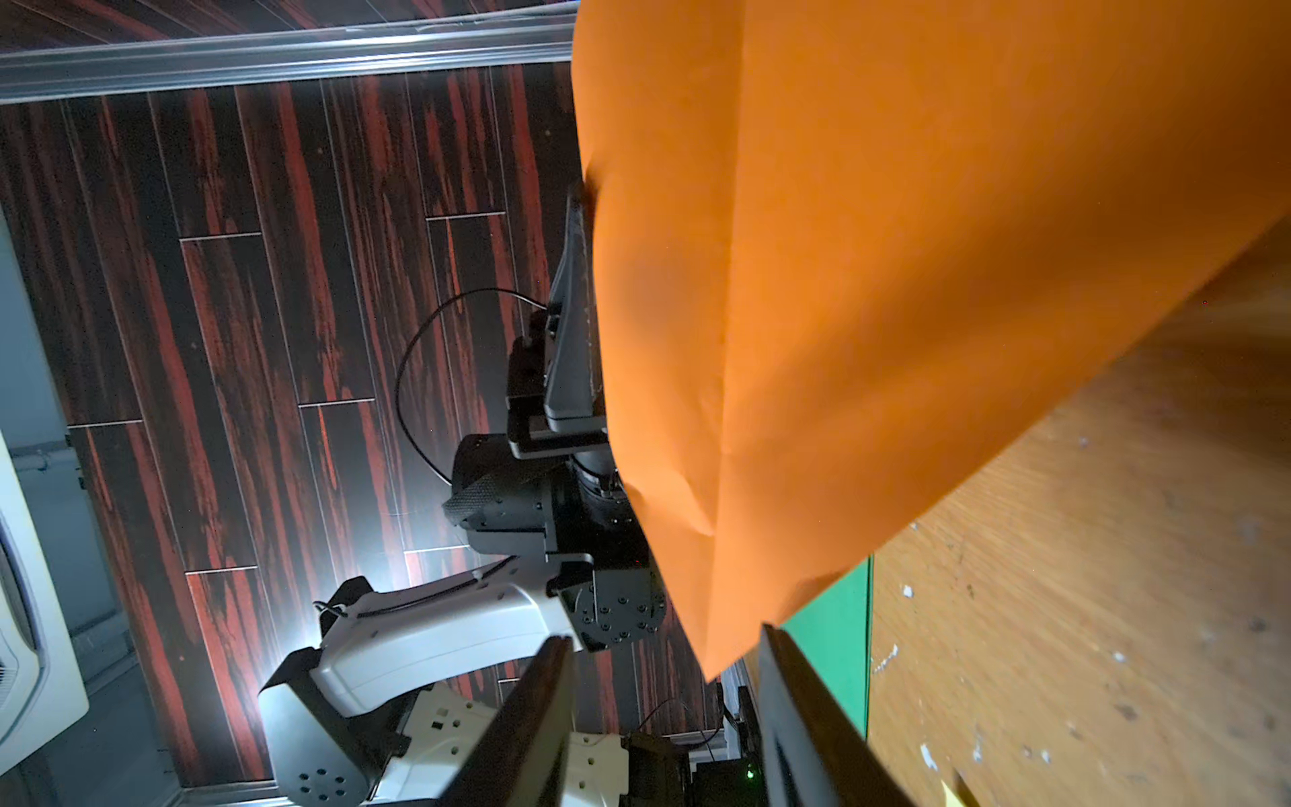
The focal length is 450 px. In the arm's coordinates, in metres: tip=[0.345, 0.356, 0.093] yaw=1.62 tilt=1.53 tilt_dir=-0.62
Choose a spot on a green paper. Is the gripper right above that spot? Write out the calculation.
Green paper: pixel (838, 643)
Where the gripper would land: (1061, 631)
Gap right in the picture ≈ 0.037 m (as if seen from straight overhead; perspective puts the point's pixel left of the landing spot)
Gap up in the picture ≈ -0.135 m
Picture right, in the arm's axes = (cos(yaw), sin(yaw)) = (cos(1.62), sin(1.62)) = (-0.049, 0.999)
Picture up, in the arm's axes = (-sin(yaw), cos(yaw)) = (-0.999, -0.049)
Move = gap right * picture right + gap up * picture up = 0.037 * (-0.049, 0.999) + (-0.135) * (-0.999, -0.049) = (0.133, 0.044) m
New position = tip + move = (0.345, 0.356) + (0.133, 0.044) = (0.478, 0.400) m
Length of the move = sqrt(0.133^2 + 0.044^2) = 0.140 m
Lined up (within 0.02 m)? 0.140 >= 0.02, so no
